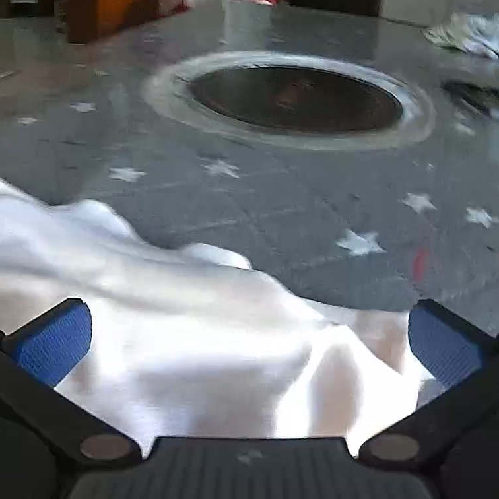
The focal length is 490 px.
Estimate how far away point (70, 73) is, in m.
0.548
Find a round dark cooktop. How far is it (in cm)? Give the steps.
Location: (288, 98)
Edge pixels: (189, 91), (401, 107)
Size in the image = √((401 - 189)² + (107 - 91)²) = 213 px
Physical size ≈ 22.8 cm
Distance = focal length × physical size / size in the image = 490 × 22.8 / 213 = 52.5 cm
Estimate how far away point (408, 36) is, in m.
0.864
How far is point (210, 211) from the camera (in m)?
0.304
